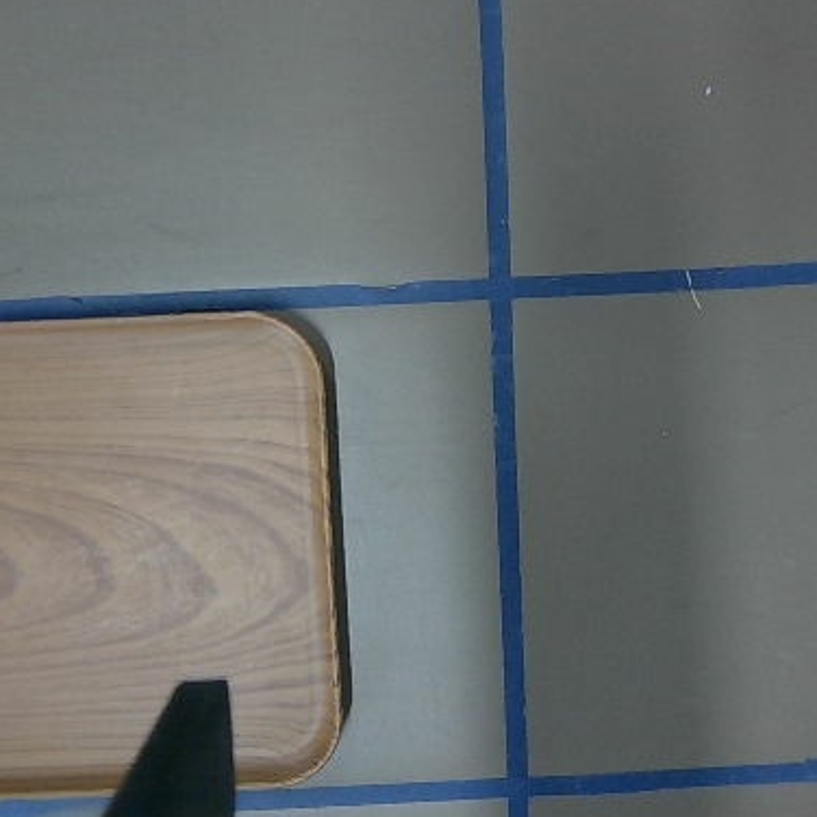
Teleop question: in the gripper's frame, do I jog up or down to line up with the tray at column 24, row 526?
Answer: down
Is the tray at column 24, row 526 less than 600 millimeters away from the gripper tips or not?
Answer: yes
